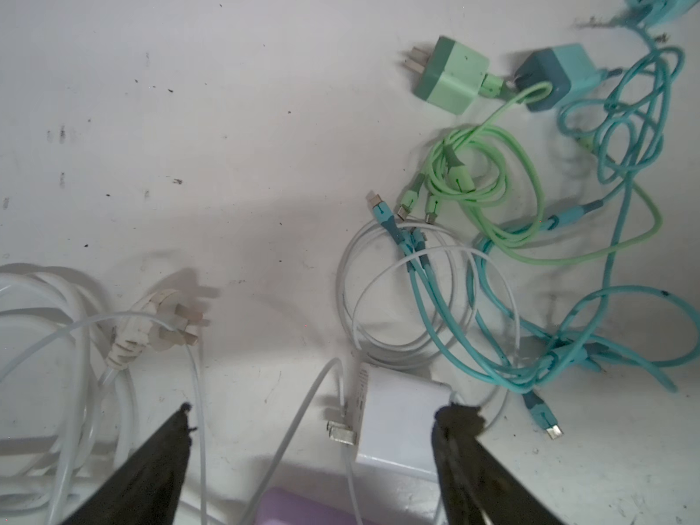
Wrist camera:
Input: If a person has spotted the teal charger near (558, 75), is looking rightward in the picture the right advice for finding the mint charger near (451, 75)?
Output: no
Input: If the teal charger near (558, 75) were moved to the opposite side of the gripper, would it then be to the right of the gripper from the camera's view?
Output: no
